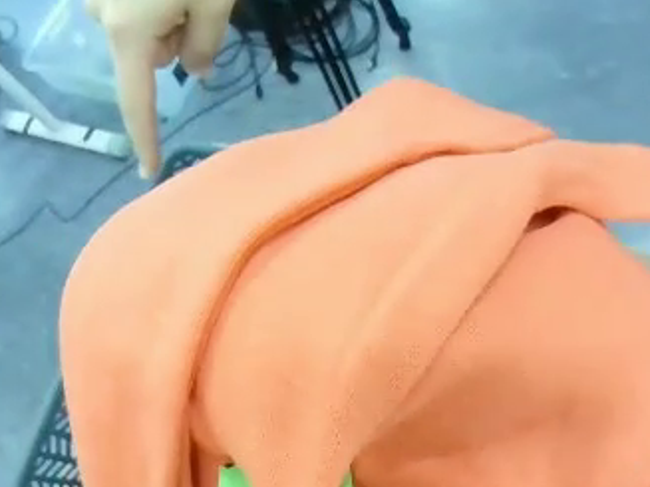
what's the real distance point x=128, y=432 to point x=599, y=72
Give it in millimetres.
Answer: 1694 millimetres.
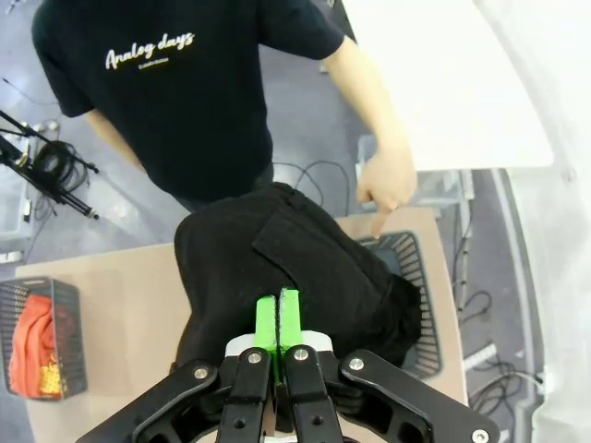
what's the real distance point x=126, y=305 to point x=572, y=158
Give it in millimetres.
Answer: 1865 millimetres.
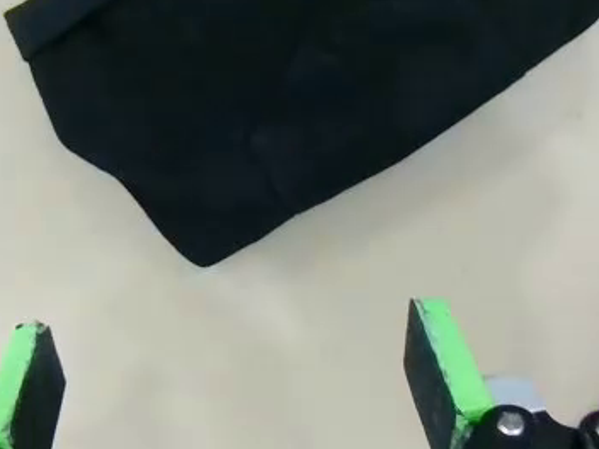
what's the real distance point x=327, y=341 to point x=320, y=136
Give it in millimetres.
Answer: 114 millimetres.
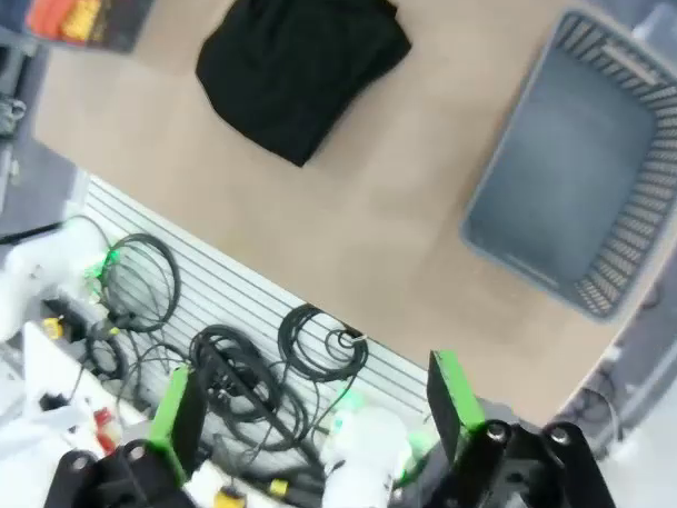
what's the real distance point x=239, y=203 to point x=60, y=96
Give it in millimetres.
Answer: 499 millimetres.
